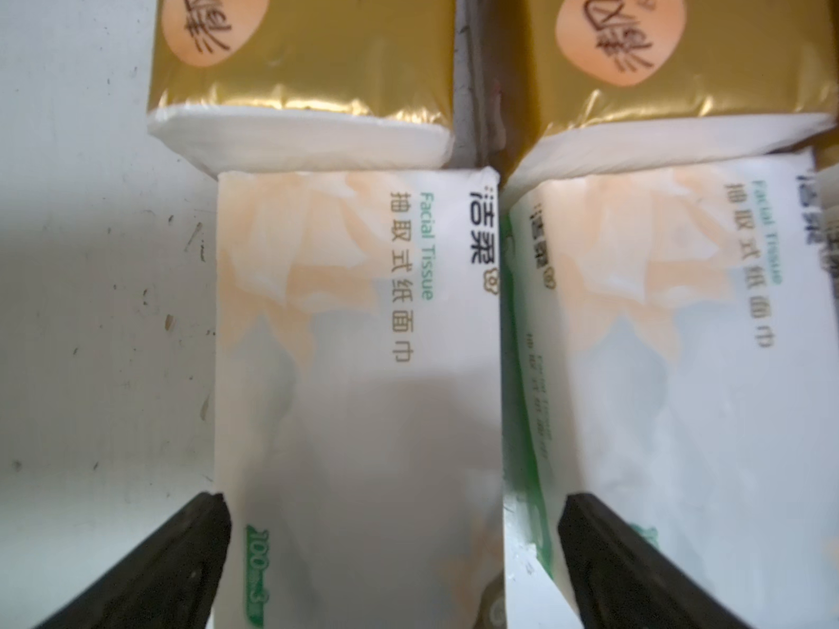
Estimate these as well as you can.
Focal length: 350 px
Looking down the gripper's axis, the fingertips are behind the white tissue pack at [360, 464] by 0.9 centimeters.
